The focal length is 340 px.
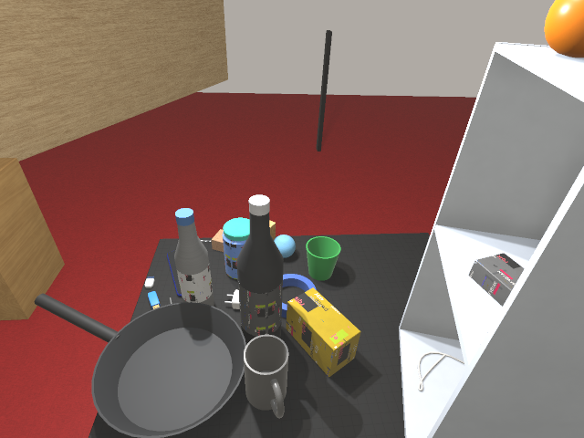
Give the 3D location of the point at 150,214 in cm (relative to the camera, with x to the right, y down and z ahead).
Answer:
(-94.8, -2.7, 229.6)

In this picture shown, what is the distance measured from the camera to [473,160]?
0.465 metres

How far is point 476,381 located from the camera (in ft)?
1.091

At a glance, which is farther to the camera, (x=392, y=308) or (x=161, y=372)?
(x=392, y=308)

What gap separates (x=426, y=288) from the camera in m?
0.605

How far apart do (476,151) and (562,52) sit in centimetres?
15.4

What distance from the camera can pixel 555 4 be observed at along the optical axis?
1.015ft

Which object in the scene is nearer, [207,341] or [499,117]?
[499,117]

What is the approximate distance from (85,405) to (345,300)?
1151 millimetres

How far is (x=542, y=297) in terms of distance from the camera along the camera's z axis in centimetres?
26.3

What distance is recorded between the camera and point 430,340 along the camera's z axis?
656 millimetres

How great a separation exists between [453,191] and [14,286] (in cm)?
177.1

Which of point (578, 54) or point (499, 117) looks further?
point (499, 117)

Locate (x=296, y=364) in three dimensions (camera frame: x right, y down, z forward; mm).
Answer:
(7, 260, 613)

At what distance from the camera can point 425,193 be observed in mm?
2682

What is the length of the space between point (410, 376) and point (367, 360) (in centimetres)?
7.5

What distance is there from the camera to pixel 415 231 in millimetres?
2266

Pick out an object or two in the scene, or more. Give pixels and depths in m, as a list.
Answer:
- pan (162, 366): 0.595 m
- ball (285, 245): 0.811 m
- box (322, 330): 0.581 m
